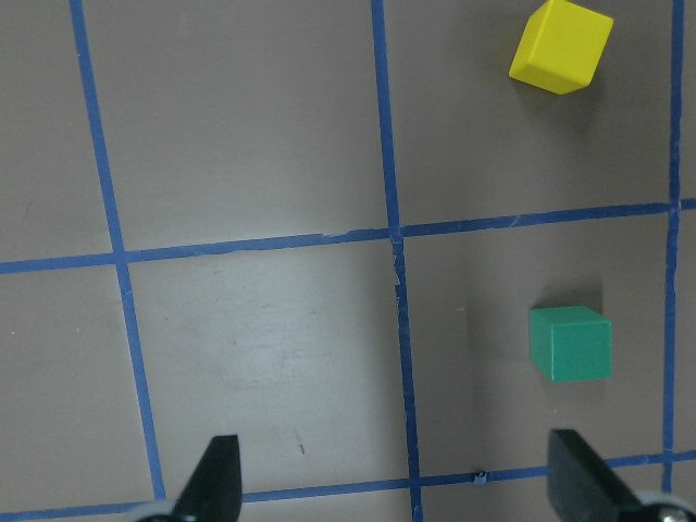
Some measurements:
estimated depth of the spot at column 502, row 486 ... 0.481 m
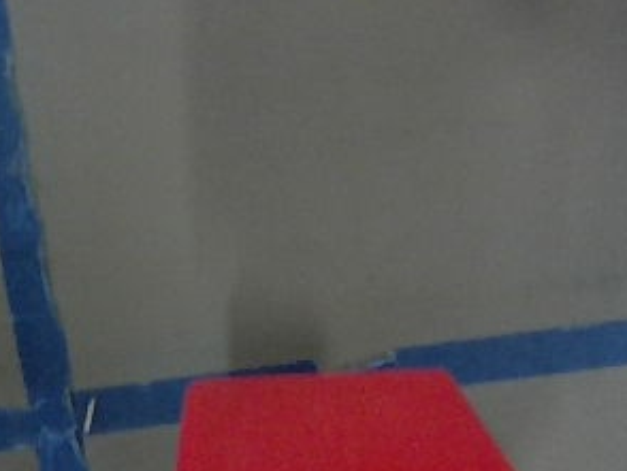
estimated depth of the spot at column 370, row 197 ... 0.196 m
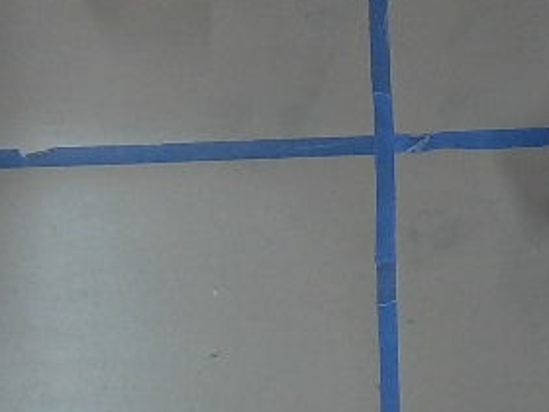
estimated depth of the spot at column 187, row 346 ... 0.491 m
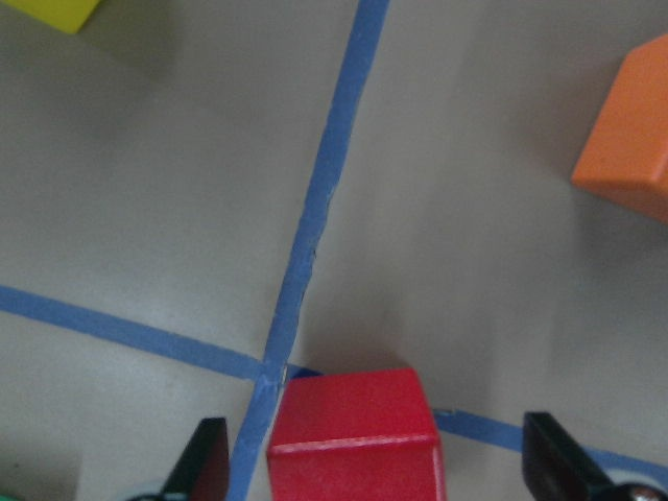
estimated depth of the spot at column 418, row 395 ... 0.159 m
